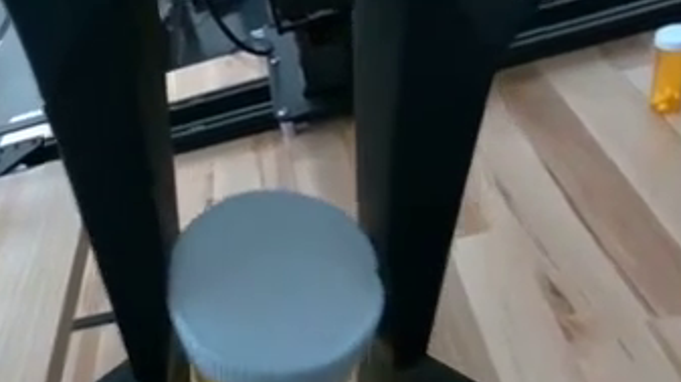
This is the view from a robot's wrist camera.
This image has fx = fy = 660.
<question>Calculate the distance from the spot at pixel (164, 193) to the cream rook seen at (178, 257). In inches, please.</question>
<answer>I can't answer that: there isn't a cream rook in the photo.</answer>
<question>What is the distance between the camera and the spot at pixel (599, 336), in inches?</question>
<answer>16.0in.</answer>
<question>depth of the spot at pixel (473, 257) relative to the spot at pixel (180, 320), how much more
In inches, please.</question>
<answer>15.5in.</answer>
<question>Point to a yellow bottle, then give the depth in inches.</question>
<answer>(271, 354), 3.0in</answer>
